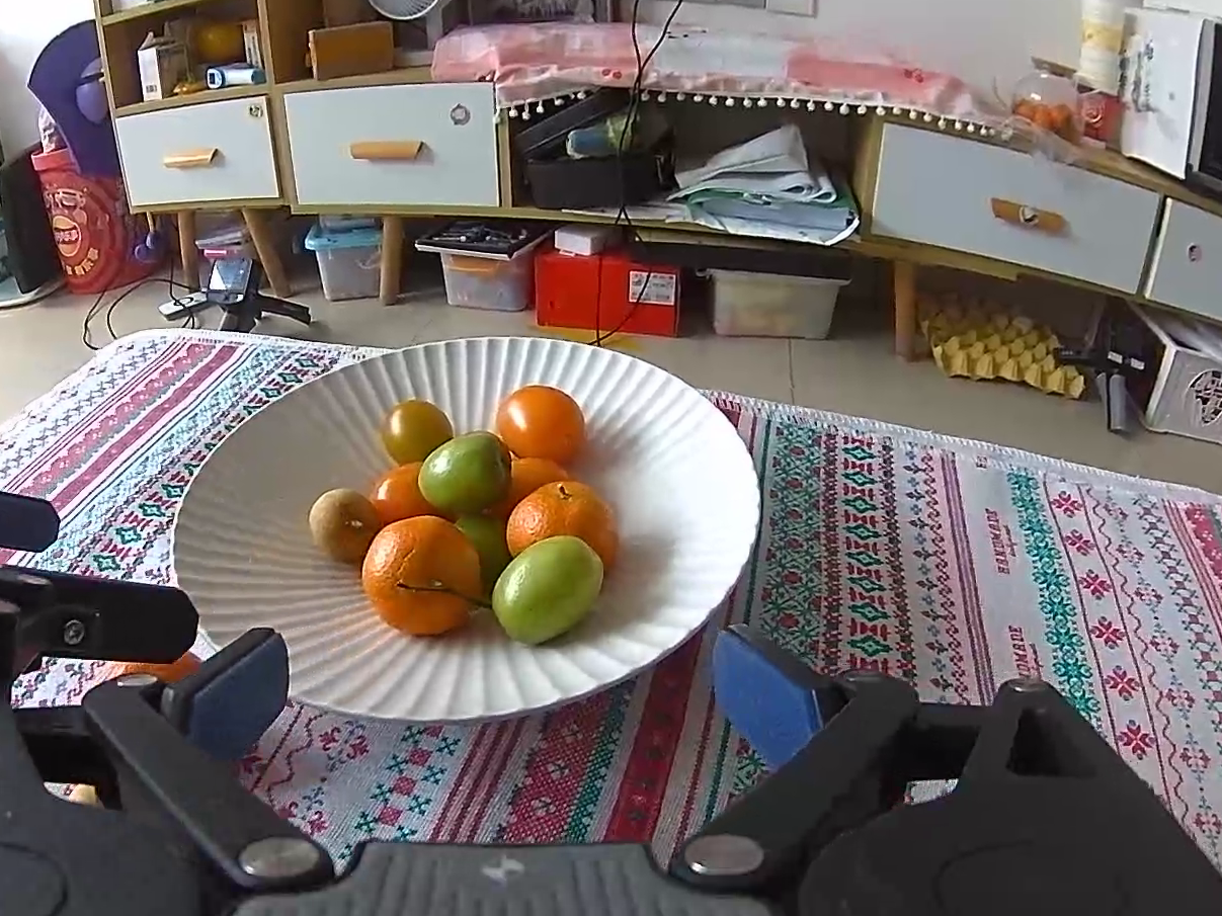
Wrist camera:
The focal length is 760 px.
The large orange @ (x=418, y=576) measures 37 millimetres across.
The real-world width of the green fruit @ (x=548, y=589) is close to 35 millimetres.
The distance separating the white ribbed plate @ (x=671, y=466) and the large orange @ (x=418, y=576) is roughly 110 millimetres.
Between the large orange @ (x=418, y=576) and the small brown fruit @ (x=345, y=521), the one more in the foreground is the large orange.
